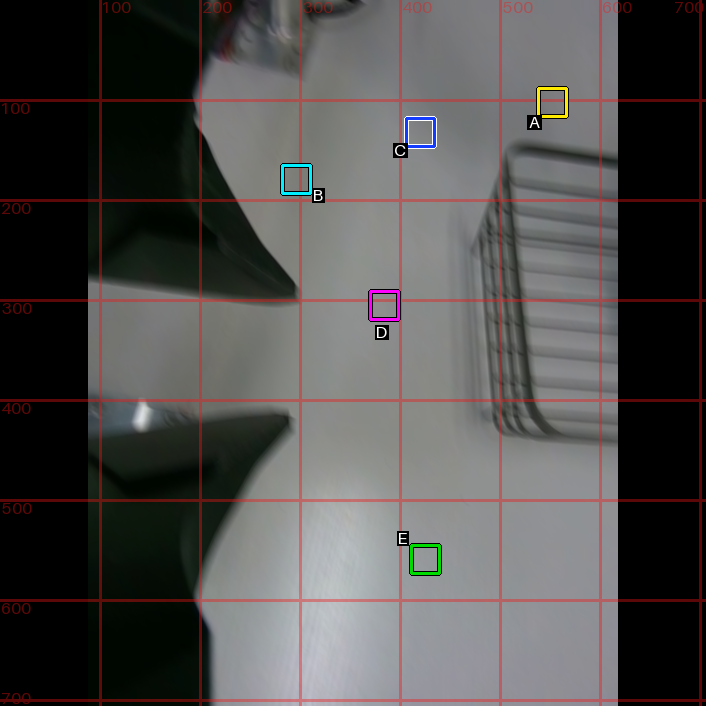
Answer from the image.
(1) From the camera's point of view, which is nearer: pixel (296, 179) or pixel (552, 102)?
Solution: The closer one is pixel (296, 179).
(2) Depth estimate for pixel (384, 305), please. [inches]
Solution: I'd estimate 16.5 inches.
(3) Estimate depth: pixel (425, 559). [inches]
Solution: Approximately 13.6 inches.
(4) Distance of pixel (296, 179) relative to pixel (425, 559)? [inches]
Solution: ~15.2 inches
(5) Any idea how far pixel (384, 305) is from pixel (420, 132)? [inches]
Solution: 9.2 inches
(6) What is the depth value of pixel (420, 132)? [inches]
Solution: Roughly 19.8 inches from the viewpoint.
